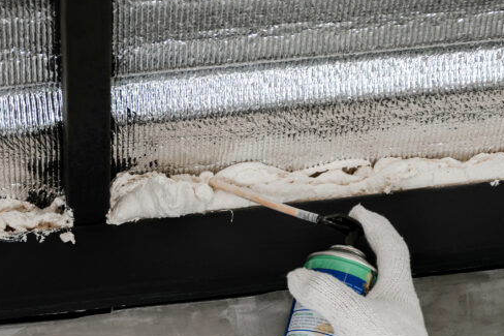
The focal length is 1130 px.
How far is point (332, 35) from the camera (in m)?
0.932
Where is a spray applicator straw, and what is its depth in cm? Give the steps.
Location: (300, 214)
Opposite edges: (211, 180), (365, 237)
Apparent span = √((365 − 211)² + (237 − 180)²) = 164 px
True span ≈ 14.1 cm
Distance from the camera = focal length × true span ÷ apparent span = 1130 × 14.1 ÷ 164 = 97.2 cm
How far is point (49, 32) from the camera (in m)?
0.894
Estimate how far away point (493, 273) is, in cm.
105.9
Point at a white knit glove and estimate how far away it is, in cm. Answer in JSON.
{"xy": [375, 326], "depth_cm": 86.6}
